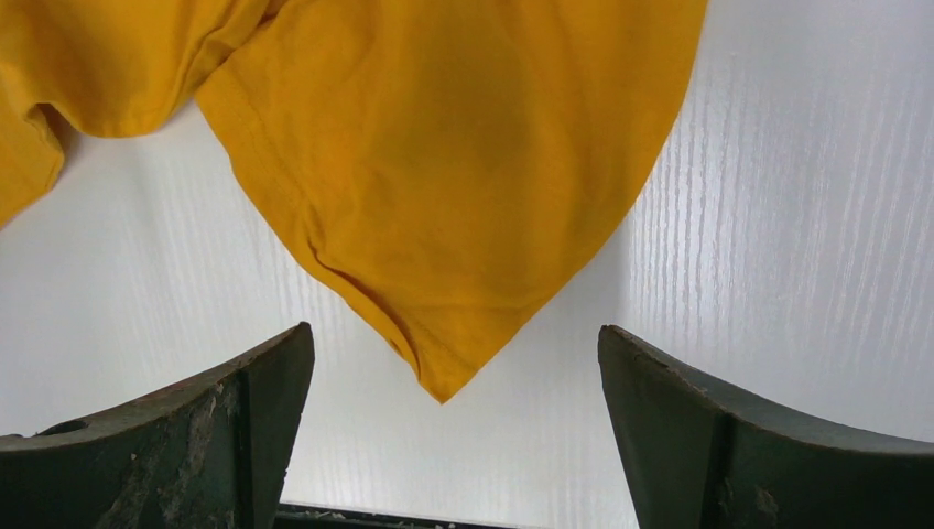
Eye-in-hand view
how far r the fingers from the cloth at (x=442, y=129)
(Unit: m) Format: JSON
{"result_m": 0.078}
